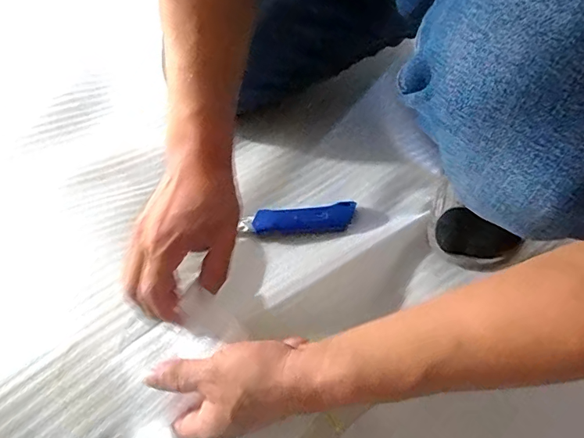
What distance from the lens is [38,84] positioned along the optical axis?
1.026 m

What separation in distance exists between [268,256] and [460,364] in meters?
0.269

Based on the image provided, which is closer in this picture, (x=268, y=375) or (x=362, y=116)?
(x=268, y=375)

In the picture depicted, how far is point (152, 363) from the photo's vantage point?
0.389m

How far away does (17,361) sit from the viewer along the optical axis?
1043 millimetres

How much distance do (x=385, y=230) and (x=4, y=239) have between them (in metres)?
0.971

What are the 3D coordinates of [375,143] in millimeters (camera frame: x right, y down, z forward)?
(116, -104, 614)

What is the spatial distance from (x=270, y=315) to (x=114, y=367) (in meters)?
0.145

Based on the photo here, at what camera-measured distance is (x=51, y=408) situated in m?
0.383

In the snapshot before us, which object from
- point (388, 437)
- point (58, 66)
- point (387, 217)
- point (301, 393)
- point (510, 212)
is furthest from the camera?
point (58, 66)

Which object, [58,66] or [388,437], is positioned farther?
[58,66]

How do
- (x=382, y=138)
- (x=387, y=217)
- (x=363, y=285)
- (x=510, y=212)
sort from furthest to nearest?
1. (x=382, y=138)
2. (x=387, y=217)
3. (x=363, y=285)
4. (x=510, y=212)

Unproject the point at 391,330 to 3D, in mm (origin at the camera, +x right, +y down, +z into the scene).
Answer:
(71, 80, 319)

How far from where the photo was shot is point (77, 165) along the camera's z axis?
115.0cm

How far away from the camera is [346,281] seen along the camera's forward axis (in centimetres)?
48.3

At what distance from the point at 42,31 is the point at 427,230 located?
0.944m

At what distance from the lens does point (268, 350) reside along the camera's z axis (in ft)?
1.039

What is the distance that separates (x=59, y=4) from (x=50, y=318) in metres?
0.731

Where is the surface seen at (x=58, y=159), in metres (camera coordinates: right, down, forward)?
(-0.576, -0.148, 1.109)

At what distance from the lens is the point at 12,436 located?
375 millimetres

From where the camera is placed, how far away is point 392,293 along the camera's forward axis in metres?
0.488

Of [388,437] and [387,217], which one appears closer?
[388,437]

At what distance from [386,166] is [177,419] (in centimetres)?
39.3
